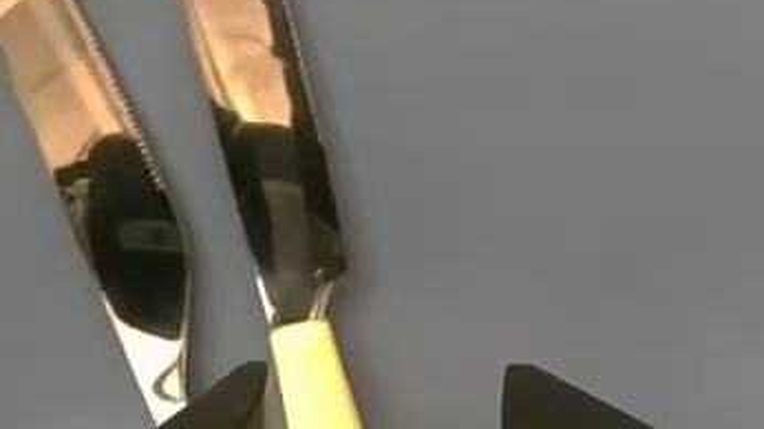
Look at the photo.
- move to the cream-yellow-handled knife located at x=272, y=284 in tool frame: 1.8 cm left, 1.4 cm up, 1.0 cm forward.
